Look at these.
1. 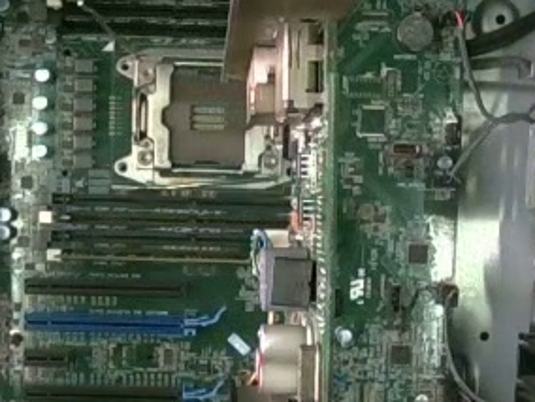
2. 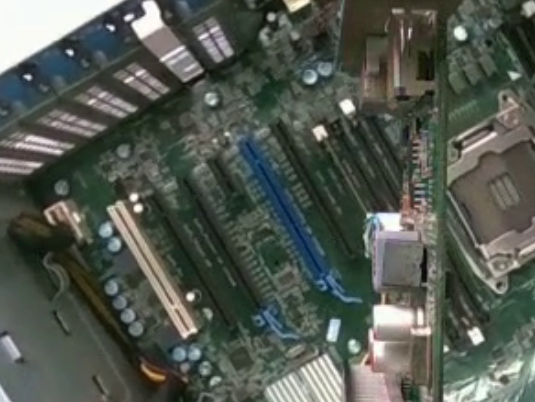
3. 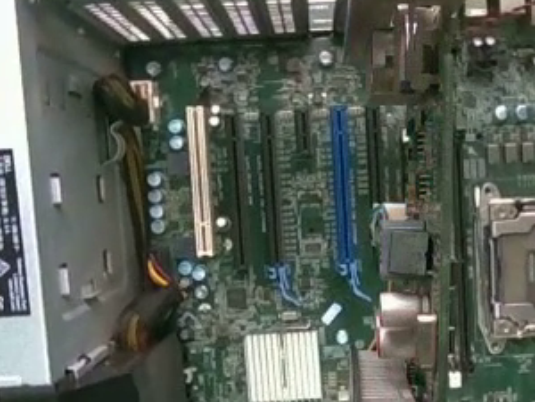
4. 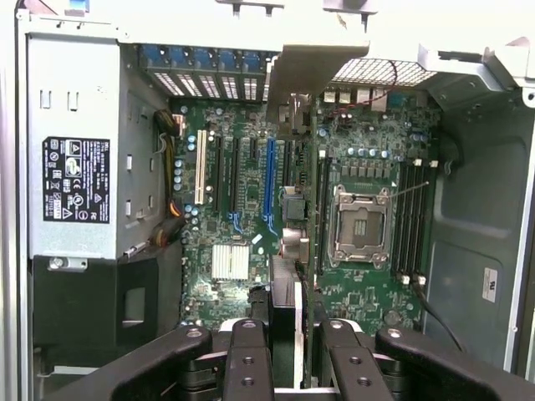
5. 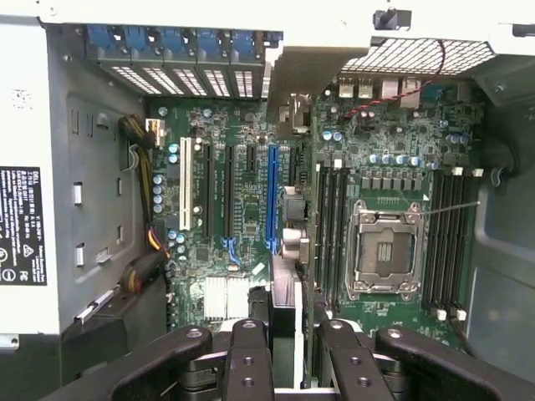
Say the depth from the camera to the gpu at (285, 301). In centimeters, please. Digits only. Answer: 12.5
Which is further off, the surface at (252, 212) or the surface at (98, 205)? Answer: surface at (252, 212)
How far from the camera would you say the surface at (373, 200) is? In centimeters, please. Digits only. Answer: 32.6
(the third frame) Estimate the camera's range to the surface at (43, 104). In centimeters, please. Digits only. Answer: 30.3
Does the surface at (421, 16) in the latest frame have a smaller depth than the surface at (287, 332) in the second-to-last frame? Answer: no
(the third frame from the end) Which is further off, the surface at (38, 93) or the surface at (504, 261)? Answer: surface at (504, 261)
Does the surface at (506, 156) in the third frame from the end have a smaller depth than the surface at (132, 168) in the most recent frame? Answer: no
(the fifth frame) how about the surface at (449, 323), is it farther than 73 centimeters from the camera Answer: no
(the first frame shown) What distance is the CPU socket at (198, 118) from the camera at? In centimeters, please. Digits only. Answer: 41.9
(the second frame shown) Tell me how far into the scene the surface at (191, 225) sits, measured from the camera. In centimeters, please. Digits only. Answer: 42.5
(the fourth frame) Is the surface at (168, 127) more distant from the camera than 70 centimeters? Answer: no
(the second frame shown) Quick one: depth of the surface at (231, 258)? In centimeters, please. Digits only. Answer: 41.6
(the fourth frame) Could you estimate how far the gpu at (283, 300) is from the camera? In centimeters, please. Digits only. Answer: 12.6
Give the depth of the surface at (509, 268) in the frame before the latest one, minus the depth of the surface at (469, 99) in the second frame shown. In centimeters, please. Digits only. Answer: -13.5
